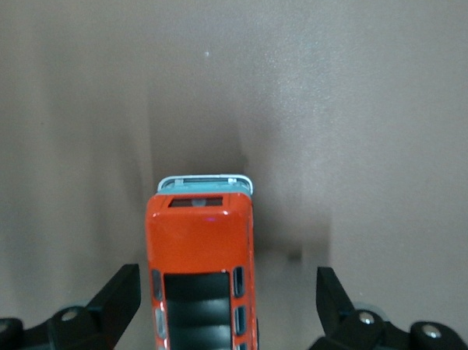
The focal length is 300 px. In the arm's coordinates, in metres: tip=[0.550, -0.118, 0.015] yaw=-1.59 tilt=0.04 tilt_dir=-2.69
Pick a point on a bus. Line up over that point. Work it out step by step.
Bus: pixel (203, 275)
Going straight down, the gripper lands at: (231, 274)
Offset right in the image: about -0.009 m
Offset up in the image: about 0.020 m
Image right, in the arm's axes = (cos(yaw), sin(yaw)) = (cos(-1.59), sin(-1.59)) = (-0.019, -1.000)
Image up, in the arm's axes = (-sin(yaw), cos(yaw)) = (1.000, -0.019)
Move = offset right * image right + offset up * image up = -0.009 * (-0.019, -1.000) + 0.020 * (1.000, -0.019) = (0.020, 0.009) m
Goal = tip + move = (0.550, -0.118) + (0.020, 0.009) = (0.570, -0.109) m
Length of the move = sqrt(0.020^2 + 0.009^2) = 0.022 m
Lined up before the move (within 0.02 m)? 0.022 >= 0.02, so no
